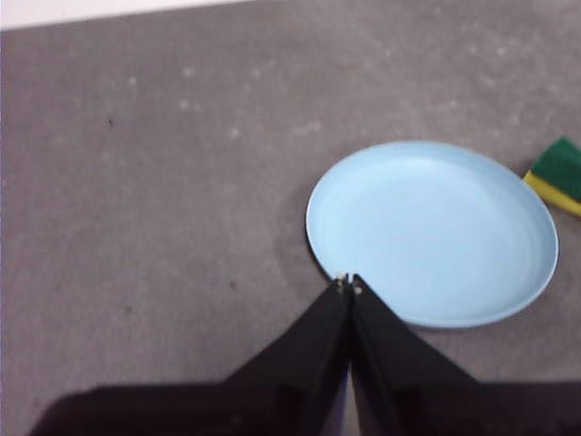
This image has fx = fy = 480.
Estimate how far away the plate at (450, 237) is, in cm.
39.2
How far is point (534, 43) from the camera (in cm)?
69.1
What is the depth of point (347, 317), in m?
0.109
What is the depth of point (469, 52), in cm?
66.5
